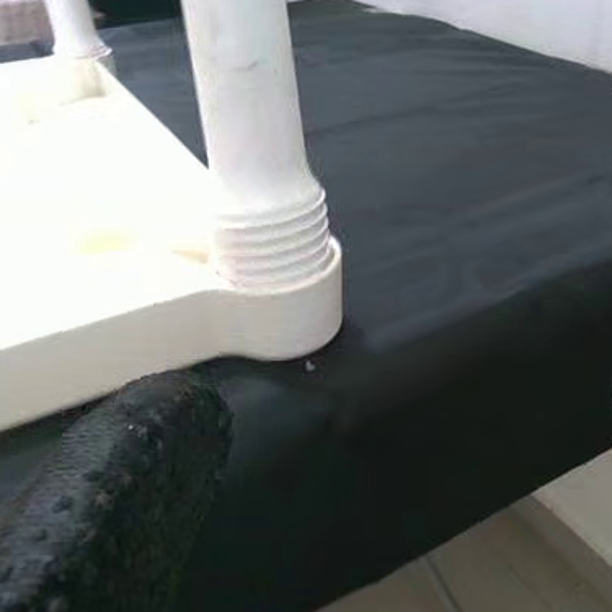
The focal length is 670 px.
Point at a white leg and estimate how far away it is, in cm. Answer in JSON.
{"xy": [271, 243], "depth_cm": 23.7}
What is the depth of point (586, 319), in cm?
31.5
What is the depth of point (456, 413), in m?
0.277
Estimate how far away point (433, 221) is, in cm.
36.6
